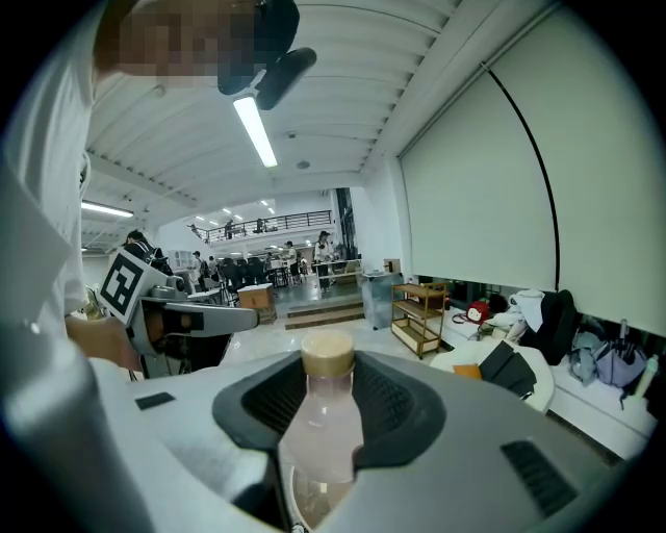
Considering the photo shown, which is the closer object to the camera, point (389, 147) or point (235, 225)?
point (389, 147)

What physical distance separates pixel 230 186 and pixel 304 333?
3059 mm

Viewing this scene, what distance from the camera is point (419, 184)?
1.70 meters

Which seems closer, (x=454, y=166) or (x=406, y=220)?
(x=454, y=166)

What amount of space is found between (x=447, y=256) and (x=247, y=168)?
123.71 inches

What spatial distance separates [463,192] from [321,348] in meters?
1.80

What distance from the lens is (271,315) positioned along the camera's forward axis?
2.88 metres

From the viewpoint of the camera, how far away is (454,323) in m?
1.25

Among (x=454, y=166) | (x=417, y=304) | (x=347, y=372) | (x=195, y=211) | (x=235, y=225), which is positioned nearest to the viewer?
(x=347, y=372)

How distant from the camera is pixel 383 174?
7.220 feet

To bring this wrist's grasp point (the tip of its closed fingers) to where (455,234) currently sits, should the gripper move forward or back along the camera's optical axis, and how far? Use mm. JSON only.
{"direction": "forward", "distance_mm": 1236}

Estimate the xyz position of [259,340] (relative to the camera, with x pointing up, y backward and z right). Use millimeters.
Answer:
(-1045, -2166, -1122)

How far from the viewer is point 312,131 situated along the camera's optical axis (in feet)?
5.44

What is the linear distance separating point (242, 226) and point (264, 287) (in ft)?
10.26

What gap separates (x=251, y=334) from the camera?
2.40m

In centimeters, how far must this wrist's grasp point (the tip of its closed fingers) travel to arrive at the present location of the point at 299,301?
324.7

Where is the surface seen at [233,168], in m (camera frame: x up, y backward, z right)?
(1.685, -2.007, -1.601)

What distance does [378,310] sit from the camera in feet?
6.95

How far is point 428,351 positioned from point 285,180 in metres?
3.53

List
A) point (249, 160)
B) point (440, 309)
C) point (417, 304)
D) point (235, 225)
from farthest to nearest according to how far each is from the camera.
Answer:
point (235, 225) → point (249, 160) → point (417, 304) → point (440, 309)

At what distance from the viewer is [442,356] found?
37.95 inches

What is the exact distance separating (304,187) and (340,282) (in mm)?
2577

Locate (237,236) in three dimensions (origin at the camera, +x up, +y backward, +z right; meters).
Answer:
(1.187, -4.675, -3.156)

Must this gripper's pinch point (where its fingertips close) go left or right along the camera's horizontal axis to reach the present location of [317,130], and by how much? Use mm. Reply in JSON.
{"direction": "left", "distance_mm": 193}

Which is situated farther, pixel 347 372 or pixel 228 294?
pixel 228 294

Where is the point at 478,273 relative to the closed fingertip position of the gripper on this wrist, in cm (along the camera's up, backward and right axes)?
(4.7, -103.1, 133.6)

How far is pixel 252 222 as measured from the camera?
179.49 inches
